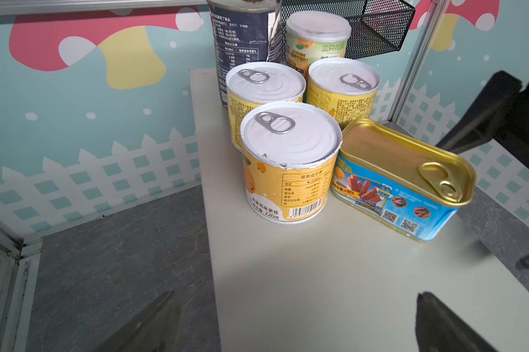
Where does the white-lidded yellow can at (343, 81) sit relative to the end effector, in its frame, along all three axes, in m? -> 0.050 m right / 0.055 m up / 0.191 m forward
Please estimate how far the taller navy can at (243, 10) lies ahead of the gripper tips along its pointing axis. Use m. -> 0.195 m
Is the taller navy can at (243, 10) sitting left or right of the fingertips? -> left
Please tell me how far I should go up or down in the gripper's frame to center on the taller navy can at (243, 10). Use m. -> 0.113 m up
